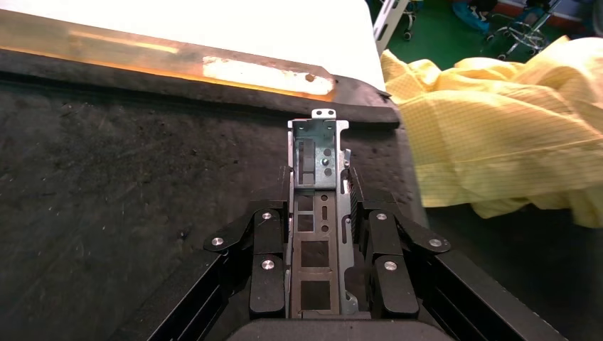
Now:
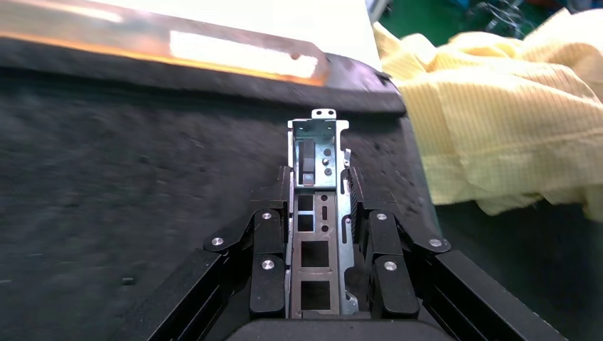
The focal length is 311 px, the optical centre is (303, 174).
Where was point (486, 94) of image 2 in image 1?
[476, 110]
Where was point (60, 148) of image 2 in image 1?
[137, 142]
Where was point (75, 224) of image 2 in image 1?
[147, 195]
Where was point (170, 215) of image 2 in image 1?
[212, 193]
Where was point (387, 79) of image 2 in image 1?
[387, 96]
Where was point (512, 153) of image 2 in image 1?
[500, 161]
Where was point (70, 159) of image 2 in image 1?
[144, 150]
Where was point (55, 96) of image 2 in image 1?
[134, 106]
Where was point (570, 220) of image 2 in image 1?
[564, 227]
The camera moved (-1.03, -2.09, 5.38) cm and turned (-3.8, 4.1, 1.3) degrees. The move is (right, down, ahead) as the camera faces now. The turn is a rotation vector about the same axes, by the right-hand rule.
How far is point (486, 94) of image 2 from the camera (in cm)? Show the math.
Same point in image 1: (476, 110)
Lens distortion: small
With the camera's turn undone = (476, 110) rotated by (3.8, -4.1, -1.3) degrees = (449, 87)
Parallax in x = 449 - 486 = -37 px
Pixels from centre = 449 - 303 = 146 px
Depth = (focal length * move right - pixels from centre * move ahead) / parallax = (311 * (-1.03) - 146 * 5.38) / (-37) = (-320.33 - 785.48) / (-37) = -1105.81 / (-37) = 29.9 cm
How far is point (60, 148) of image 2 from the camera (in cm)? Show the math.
Same point in image 1: (137, 142)
Lens distortion: small
With the camera's turn undone = (137, 142) rotated by (3.8, -4.1, -1.3) degrees = (105, 123)
Parallax in x = 105 - 60 = 45 px
Pixels from centre = 105 - 303 = -198 px
Depth = (focal length * move right - pixels from centre * move ahead) / parallax = (311 * (-1.03) - (-198) * 5.38) / 45 = (-320.33 - (-1065.24)) / 45 = 744.91 / 45 = 16.6 cm
